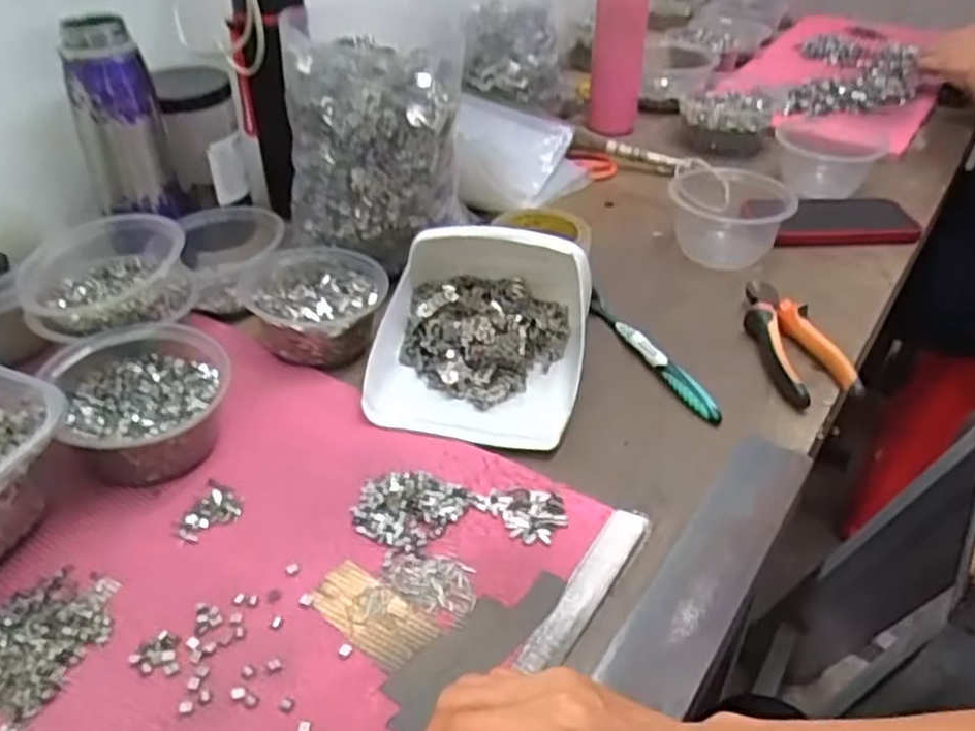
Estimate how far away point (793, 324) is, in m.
0.621
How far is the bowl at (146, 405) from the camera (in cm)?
52.5
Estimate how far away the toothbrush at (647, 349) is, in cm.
62.8
